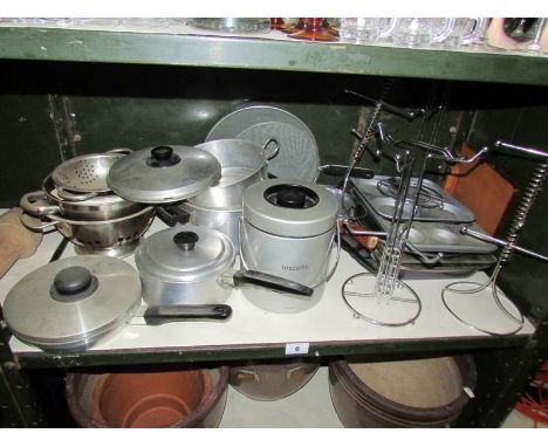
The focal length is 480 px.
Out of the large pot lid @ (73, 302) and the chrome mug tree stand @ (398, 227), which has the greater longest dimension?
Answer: chrome mug tree stand
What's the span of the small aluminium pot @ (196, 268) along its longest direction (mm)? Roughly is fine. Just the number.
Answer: 287
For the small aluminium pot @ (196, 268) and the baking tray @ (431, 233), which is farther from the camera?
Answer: baking tray
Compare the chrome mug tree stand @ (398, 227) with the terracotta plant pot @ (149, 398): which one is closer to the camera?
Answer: chrome mug tree stand
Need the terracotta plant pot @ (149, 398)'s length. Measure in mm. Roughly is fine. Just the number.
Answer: 330
